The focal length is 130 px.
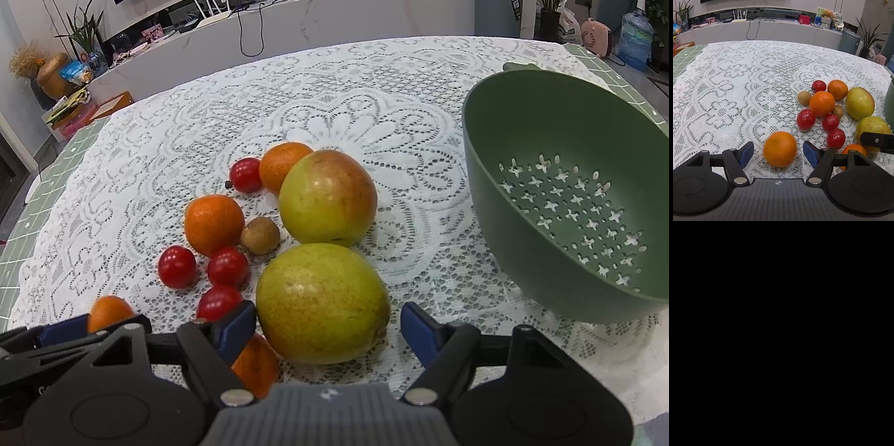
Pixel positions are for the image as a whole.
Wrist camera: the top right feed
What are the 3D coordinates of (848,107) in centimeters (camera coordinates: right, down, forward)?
(12.6, -0.7, 22.2)

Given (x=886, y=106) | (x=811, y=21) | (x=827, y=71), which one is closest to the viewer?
(x=886, y=106)

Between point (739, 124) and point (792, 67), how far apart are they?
220mm

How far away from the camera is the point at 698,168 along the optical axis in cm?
5.9

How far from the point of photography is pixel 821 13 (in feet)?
4.485

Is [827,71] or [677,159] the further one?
[827,71]

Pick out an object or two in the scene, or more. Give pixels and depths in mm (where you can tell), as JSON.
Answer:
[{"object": "lace tablecloth", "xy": [730, 95]}, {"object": "lone orange", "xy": [779, 149], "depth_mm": 138}]

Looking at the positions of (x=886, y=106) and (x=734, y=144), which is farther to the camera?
(x=886, y=106)

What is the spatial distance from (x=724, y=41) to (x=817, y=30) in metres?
1.243

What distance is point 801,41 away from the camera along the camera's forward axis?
152.4 centimetres

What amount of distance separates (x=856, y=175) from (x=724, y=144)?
0.175m

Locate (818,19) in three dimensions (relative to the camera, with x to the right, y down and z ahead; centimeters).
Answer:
(51.9, -132.9, 144.7)

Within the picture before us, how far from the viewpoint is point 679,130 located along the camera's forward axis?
0.170 m

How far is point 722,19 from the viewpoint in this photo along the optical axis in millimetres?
1355

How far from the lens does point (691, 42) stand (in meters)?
1.286

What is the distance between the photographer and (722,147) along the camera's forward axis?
168mm

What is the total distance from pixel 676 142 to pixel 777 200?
213 mm

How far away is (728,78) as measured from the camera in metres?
0.278
